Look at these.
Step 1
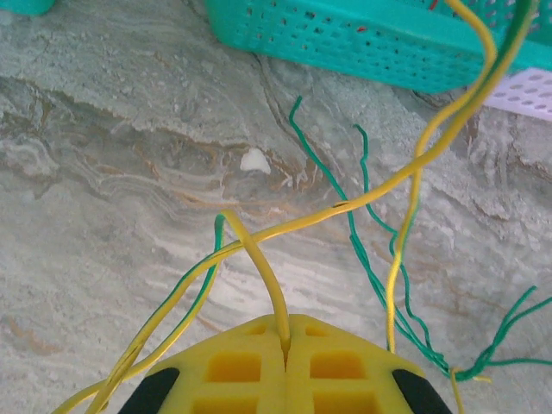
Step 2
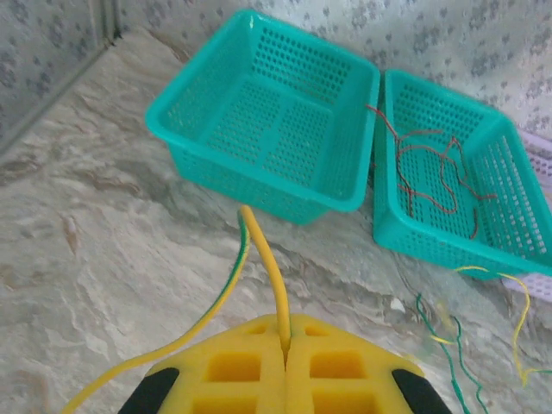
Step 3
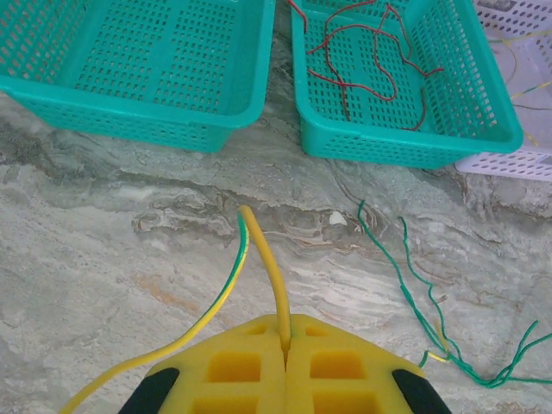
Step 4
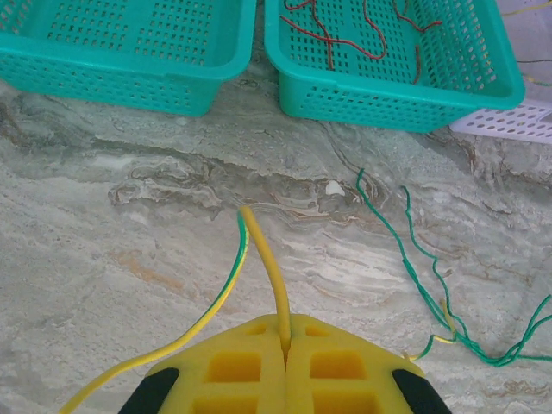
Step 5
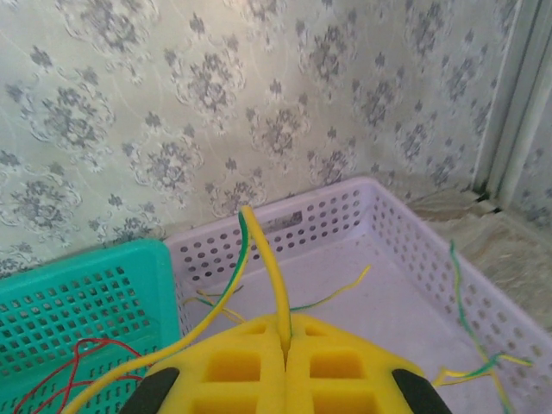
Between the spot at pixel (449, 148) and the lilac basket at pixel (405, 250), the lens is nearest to the lilac basket at pixel (405, 250).
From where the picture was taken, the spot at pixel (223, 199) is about 36.5cm away.
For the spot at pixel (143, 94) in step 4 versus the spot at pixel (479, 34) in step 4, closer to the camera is the spot at pixel (143, 94) in step 4.
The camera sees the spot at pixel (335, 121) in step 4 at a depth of 39.1cm.
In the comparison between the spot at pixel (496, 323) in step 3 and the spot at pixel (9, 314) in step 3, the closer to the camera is the spot at pixel (9, 314) in step 3.
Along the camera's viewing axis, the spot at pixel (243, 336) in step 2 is 7.7cm out.
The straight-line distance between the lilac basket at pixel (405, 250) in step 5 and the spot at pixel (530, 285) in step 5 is 13.3cm.
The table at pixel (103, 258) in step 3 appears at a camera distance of 32.8cm.
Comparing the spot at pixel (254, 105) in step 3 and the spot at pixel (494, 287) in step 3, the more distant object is the spot at pixel (494, 287) in step 3.
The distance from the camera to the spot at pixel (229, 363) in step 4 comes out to 7.2cm.
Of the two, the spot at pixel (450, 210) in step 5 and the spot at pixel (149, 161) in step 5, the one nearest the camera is the spot at pixel (149, 161) in step 5.
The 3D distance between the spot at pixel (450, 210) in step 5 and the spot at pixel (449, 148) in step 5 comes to 8.3cm.
